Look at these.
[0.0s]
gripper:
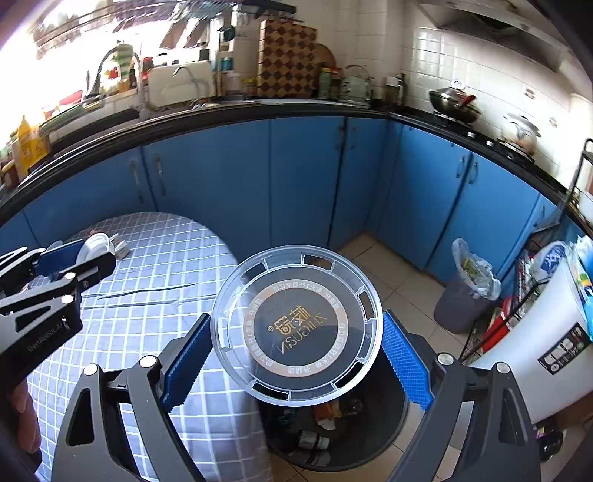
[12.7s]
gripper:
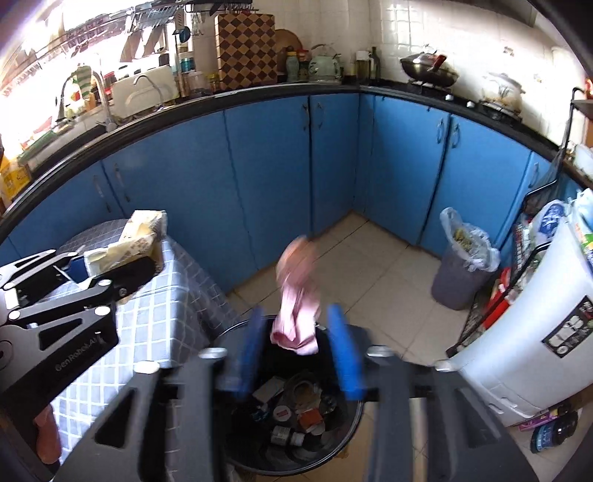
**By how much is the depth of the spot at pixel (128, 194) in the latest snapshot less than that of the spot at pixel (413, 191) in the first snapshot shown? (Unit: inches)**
21.9 inches

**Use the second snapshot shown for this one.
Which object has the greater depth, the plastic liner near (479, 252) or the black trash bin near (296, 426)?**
the plastic liner

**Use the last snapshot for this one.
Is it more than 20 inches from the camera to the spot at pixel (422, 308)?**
yep

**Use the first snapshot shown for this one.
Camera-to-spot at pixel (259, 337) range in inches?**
4.5 inches

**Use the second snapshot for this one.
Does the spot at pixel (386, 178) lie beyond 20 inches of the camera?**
yep

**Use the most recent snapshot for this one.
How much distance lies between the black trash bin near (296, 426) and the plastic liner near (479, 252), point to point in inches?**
33.9 inches

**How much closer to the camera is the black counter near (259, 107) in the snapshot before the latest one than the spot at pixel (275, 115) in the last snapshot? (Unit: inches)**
4.9 inches

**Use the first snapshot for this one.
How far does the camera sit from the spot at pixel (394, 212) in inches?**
47.1 inches

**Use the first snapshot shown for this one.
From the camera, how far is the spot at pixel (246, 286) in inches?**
5.1 inches

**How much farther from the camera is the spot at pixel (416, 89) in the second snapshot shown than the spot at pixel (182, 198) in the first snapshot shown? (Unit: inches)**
12.0 inches

